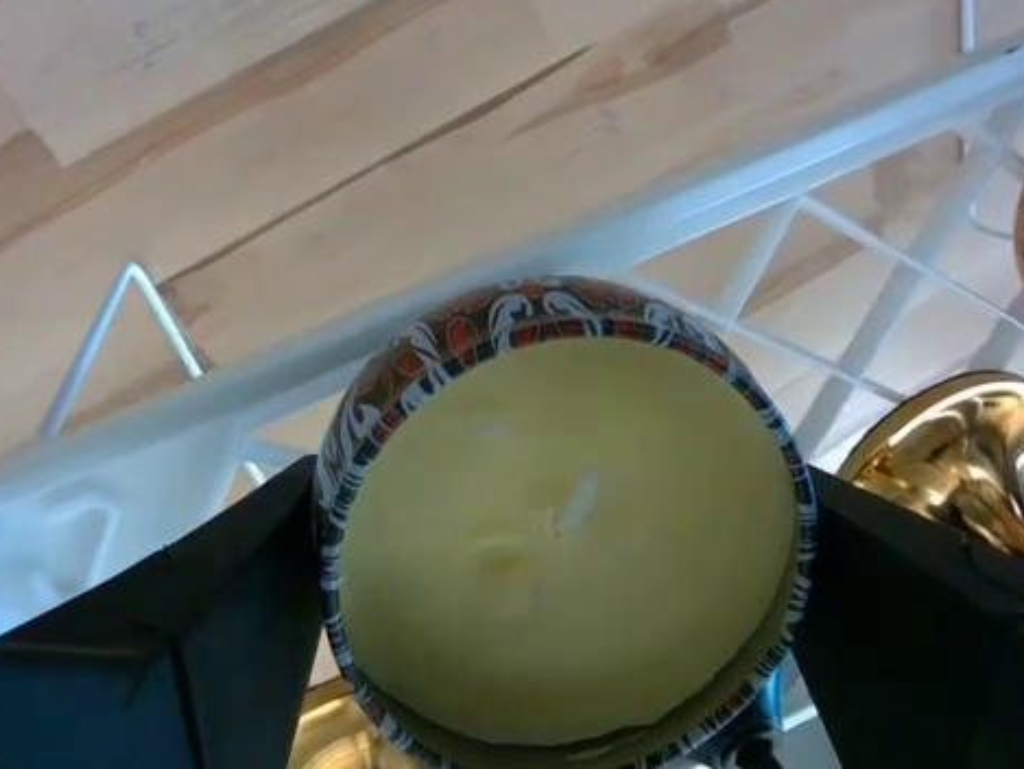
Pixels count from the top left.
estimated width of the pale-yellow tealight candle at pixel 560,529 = 53 mm.
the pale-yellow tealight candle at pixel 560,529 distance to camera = 85 mm.
